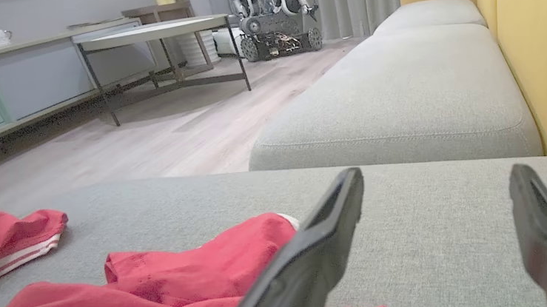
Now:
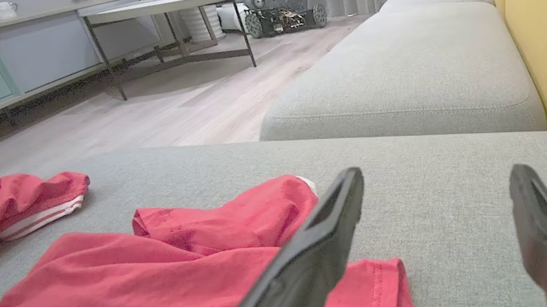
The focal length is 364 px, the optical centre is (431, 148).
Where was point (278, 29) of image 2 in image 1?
[274, 52]
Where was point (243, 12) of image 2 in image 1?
[238, 37]
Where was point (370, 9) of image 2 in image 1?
[365, 32]
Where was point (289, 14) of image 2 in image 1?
[284, 38]
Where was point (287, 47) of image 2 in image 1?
[282, 70]
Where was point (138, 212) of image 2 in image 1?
[109, 257]
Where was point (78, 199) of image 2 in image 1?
[54, 238]
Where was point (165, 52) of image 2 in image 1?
[160, 77]
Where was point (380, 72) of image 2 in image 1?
[371, 97]
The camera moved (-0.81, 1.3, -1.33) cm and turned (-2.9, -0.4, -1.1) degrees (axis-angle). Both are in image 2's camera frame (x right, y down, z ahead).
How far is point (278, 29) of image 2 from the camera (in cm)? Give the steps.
Same point in image 1: (274, 52)
Lens distortion: small
Corrected for the turn = (274, 52) rotated by (2.9, 0.4, 1.1) degrees = (277, 29)
Disparity in x = 277 - 278 = -1 px, too small to triangulate
Estimated depth ≈ 317.2 cm
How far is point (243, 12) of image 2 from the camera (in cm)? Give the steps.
Same point in image 1: (238, 37)
Lens distortion: small
Corrected for the turn = (238, 37) rotated by (2.9, 0.4, 1.1) degrees = (240, 13)
Disparity in x = 240 - 243 = -3 px, too small to triangulate
Estimated depth ≈ 317.8 cm
